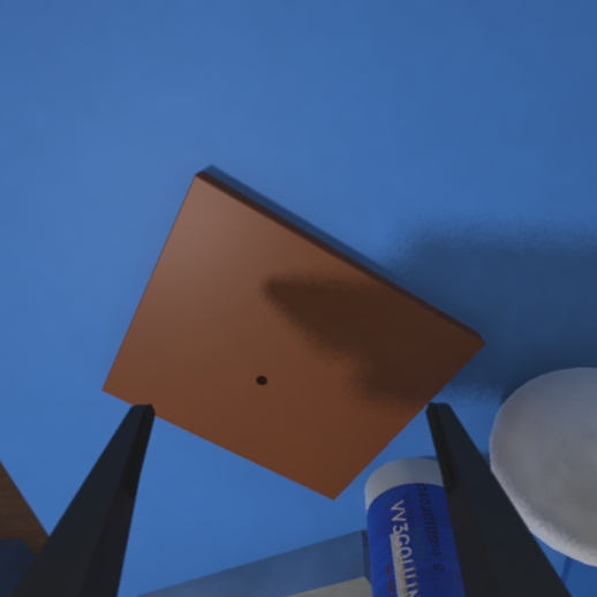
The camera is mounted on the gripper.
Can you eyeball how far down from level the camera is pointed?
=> 64 deg
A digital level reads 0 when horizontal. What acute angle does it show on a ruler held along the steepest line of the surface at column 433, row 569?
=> 90 deg
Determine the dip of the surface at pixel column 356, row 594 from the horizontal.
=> 0 deg
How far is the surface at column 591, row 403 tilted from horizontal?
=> 78 deg
